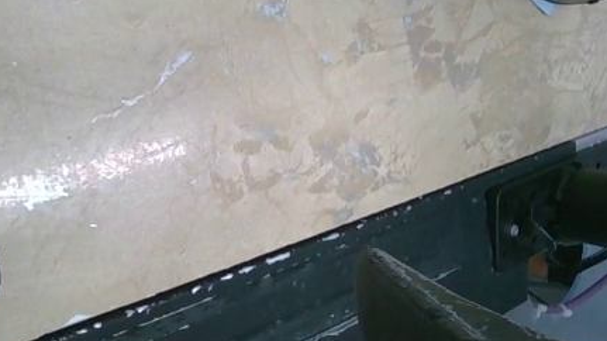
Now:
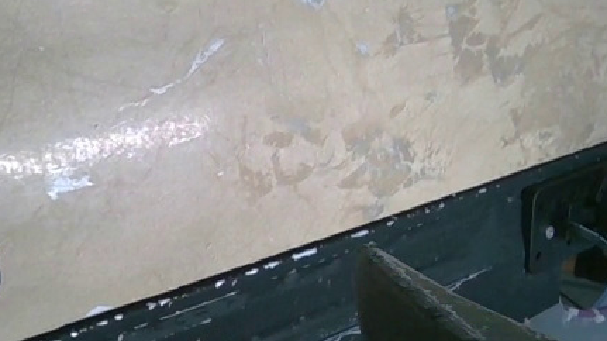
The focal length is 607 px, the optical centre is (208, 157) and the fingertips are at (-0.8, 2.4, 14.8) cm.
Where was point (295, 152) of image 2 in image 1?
[264, 159]
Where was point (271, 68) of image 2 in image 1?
[237, 78]
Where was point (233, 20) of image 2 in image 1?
[198, 33]
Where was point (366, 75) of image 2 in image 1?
[330, 83]
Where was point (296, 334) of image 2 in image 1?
[273, 338]
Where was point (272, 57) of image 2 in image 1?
[238, 67]
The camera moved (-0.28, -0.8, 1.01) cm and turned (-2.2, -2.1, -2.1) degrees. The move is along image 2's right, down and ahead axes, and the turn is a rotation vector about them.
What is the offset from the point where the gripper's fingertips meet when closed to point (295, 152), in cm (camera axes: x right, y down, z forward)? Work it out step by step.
In image 1: (264, 159)
Lens distortion: small
Without the rotation = (264, 159) rotated by (2.2, 2.1, 2.1) degrees = (287, 138)
Disparity in y = 138 - 152 = -14 px
Pixels from centre = 138 - 157 = -19 px
Depth = (focal length * move down - pixels from centre * move ahead) / disparity = (607 * (-0.8) - (-19) * 1.01) / (-14) = (-485.6 - (-19.19)) / (-14) = -466.41 / (-14) = 33.3 cm
Right of the camera = (x - centre x) * depth / focal length = (295 - 208) * 33.3 / 607 = 4.8 cm
Down from the camera = (y - centre y) * depth / focal length = (152 - 157) * 33.3 / 607 = -0.3 cm
From the fingertips = (right, down, depth) - fingertips = (4.8, -0.3, 33.3) - (-0.8, 2.4, 14.8) = (5.6, -2.7, 18.5) cm
Between the fingers? no
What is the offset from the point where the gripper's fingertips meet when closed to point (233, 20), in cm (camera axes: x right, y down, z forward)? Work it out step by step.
In image 1: (198, 33)
Lens distortion: small
Without the rotation = (198, 33) rotated by (2.2, 2.1, 2.1) degrees = (225, 9)
Disparity in y = 9 - 20 = -11 px
Pixels from centre = 9 - 157 = -148 px
Depth = (focal length * move down - pixels from centre * move ahead) / disparity = (607 * (-0.8) - (-148) * 1.01) / (-11) = (-485.6 - (-149.48)) / (-11) = -336.12 / (-11) = 30.6 cm
Right of the camera = (x - centre x) * depth / focal length = (233 - 208) * 30.6 / 607 = 1.3 cm
Down from the camera = (y - centre y) * depth / focal length = (20 - 157) * 30.6 / 607 = -6.9 cm
From the fingertips = (right, down, depth) - fingertips = (1.3, -6.9, 30.6) - (-0.8, 2.4, 14.8) = (2.1, -9.3, 15.8) cm
Between the fingers? no
